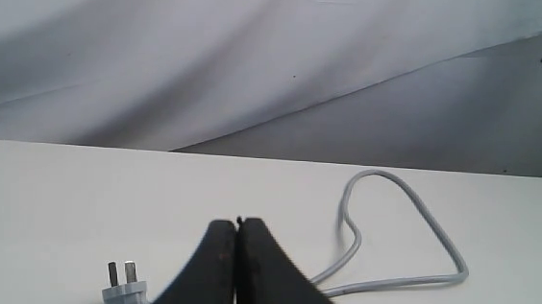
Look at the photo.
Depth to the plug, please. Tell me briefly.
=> That's 383 millimetres.
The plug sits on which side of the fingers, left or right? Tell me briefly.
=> It's left for the plug.
